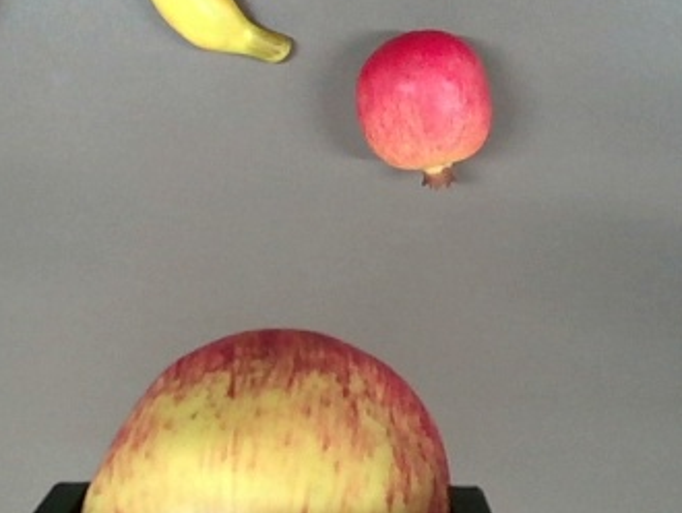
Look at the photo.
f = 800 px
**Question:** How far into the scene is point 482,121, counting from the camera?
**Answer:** 43.0 centimetres

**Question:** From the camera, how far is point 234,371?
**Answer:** 14.3 centimetres

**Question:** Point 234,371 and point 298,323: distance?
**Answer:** 39.7 centimetres

